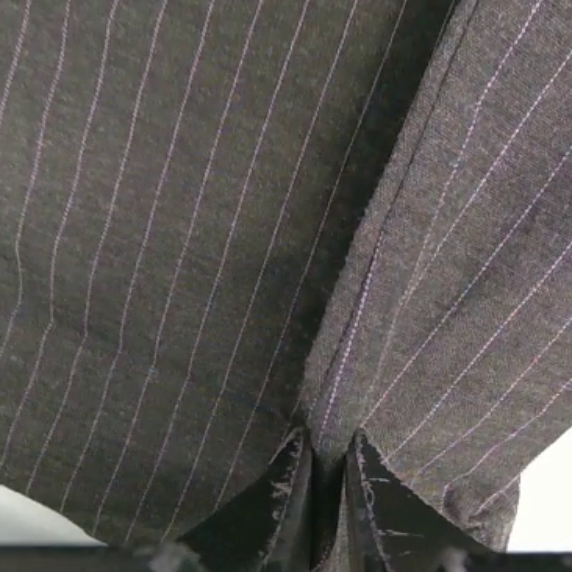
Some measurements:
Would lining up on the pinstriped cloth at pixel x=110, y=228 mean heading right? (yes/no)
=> No
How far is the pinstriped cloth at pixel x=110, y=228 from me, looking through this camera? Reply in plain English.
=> It's about 177 mm away.
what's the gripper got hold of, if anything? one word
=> fabric
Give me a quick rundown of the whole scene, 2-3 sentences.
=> A dark grey fabric with thin pale stripes fills most of the view. Two dark gripper fingers at the bottom are pinching it, and folds spread out from the grip. A bit of white background shows at the lower corners.
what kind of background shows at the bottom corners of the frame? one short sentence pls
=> It's a plain white background.
